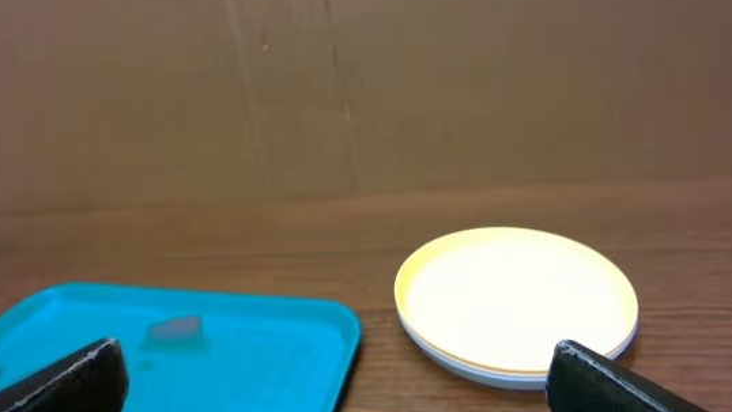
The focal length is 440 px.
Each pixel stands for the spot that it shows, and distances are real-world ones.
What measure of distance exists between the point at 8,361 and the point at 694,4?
0.792 m

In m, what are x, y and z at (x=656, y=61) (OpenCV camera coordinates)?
(0.325, -0.162, 0.515)

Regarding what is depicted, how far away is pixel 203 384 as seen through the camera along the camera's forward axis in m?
0.355

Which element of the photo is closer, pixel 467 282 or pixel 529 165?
pixel 467 282

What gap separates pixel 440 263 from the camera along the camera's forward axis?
0.439 m

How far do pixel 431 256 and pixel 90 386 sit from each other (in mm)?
380

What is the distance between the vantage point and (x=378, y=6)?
0.543 meters

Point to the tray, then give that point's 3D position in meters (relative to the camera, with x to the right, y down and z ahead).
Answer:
(176, 365), at (-0.168, 0.140, 0.378)

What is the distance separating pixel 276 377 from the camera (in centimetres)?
35.1

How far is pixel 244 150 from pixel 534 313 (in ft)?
1.546

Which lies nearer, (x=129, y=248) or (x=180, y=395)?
(x=180, y=395)

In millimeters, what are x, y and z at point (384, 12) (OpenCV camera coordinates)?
(22, -239, 545)

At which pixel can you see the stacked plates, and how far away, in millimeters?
[517,297], 393 millimeters

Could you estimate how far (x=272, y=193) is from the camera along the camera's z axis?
69.2cm

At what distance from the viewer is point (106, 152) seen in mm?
721

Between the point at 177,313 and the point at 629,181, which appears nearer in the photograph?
the point at 177,313

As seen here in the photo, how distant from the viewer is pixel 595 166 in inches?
22.84

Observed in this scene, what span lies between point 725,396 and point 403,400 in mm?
203

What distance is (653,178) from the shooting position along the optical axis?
569mm
